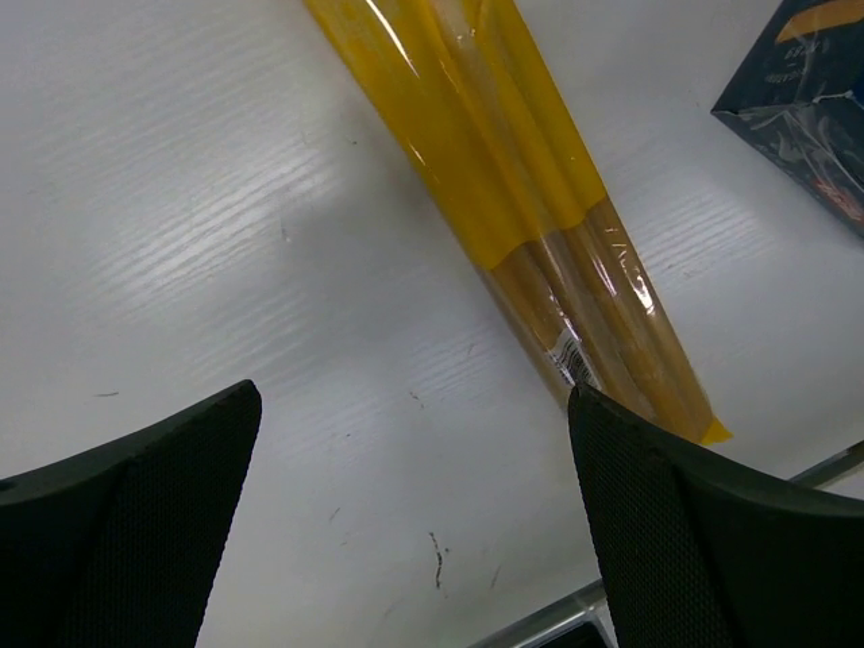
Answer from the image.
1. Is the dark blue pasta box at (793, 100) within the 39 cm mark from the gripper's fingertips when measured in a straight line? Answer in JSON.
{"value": true}
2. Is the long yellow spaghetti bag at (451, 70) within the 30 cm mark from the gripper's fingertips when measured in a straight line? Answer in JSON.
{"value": true}
